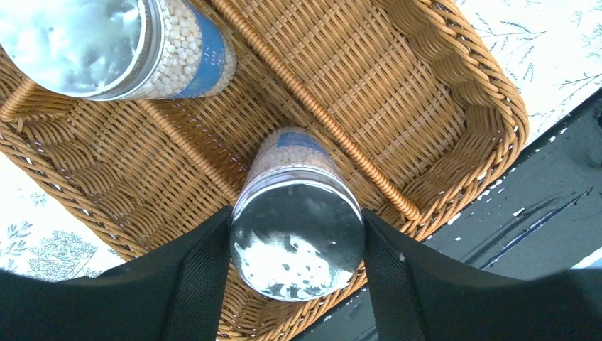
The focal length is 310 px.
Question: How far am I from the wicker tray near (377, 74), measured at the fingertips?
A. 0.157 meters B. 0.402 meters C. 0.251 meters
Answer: A

